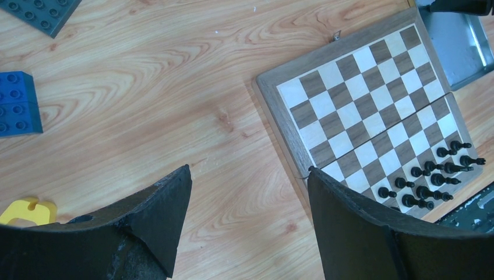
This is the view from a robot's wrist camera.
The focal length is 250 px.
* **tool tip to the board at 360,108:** 26 cm
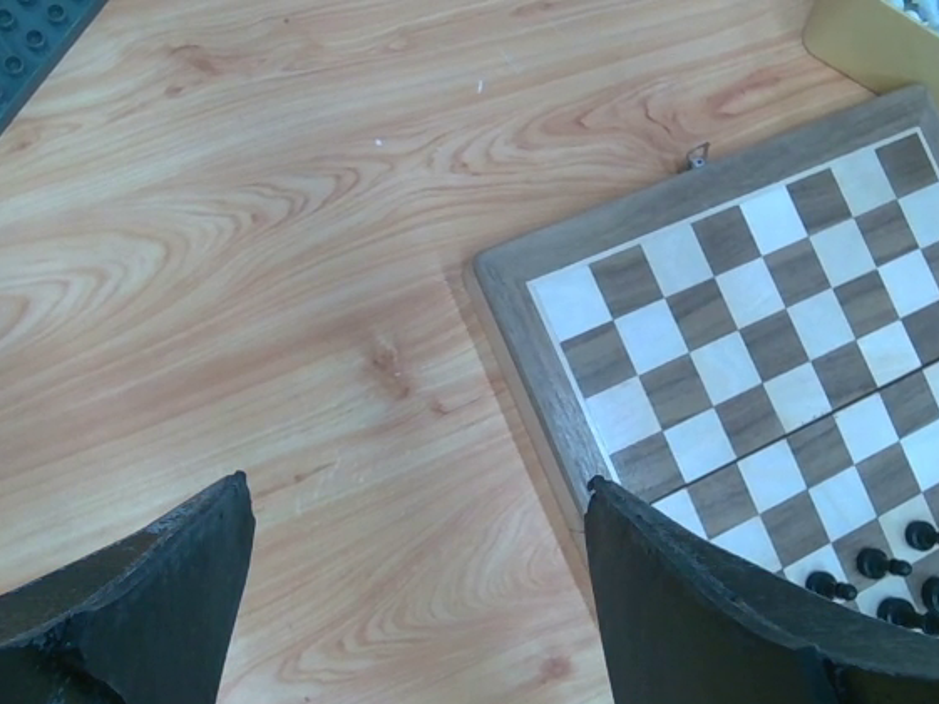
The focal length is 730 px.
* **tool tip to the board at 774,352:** 29 cm
